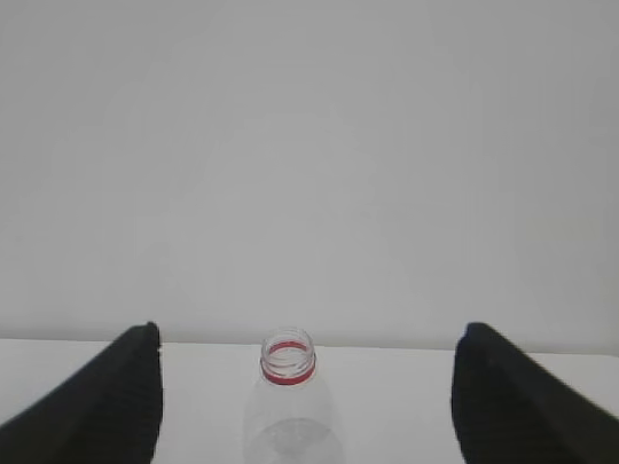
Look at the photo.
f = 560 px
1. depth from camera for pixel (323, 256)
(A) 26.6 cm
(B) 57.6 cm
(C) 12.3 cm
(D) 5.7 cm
(B)
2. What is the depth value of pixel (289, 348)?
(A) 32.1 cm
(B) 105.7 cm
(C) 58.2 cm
(A)
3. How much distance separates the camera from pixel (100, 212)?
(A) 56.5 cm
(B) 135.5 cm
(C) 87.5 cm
(A)
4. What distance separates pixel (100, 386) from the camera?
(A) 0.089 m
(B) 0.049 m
(A)
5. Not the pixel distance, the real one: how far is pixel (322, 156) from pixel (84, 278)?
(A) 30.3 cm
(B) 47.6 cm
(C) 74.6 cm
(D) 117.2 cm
(A)
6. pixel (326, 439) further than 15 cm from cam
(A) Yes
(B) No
(A)
